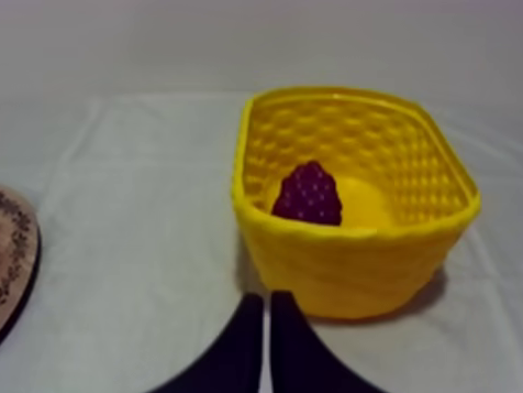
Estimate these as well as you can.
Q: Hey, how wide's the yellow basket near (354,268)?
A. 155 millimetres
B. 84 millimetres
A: A
